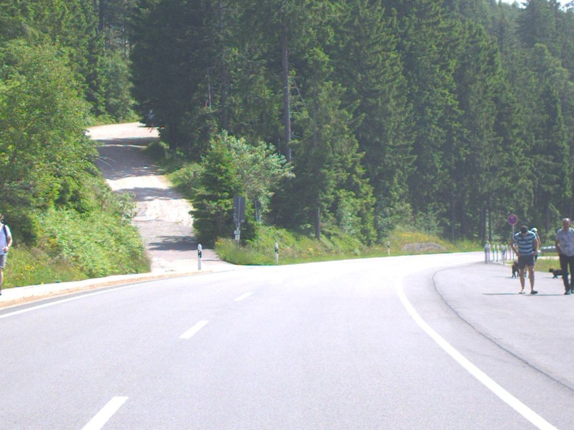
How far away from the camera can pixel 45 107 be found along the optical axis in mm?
54105

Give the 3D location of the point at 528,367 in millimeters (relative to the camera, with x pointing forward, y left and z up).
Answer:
(19069, -2606, -1640)

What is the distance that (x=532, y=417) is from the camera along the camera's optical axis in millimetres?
14200

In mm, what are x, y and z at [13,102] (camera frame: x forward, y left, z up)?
(54427, 8511, 3488)

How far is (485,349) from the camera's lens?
71.7 feet

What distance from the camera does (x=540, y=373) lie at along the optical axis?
18517mm

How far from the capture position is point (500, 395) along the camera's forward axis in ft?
52.9

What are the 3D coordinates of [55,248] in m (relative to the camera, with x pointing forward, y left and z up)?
(54.79, 7.26, -1.04)

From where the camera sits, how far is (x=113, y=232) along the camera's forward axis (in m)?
63.0

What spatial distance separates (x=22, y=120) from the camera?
177ft

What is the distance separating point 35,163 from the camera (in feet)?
175

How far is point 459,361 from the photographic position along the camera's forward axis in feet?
65.8
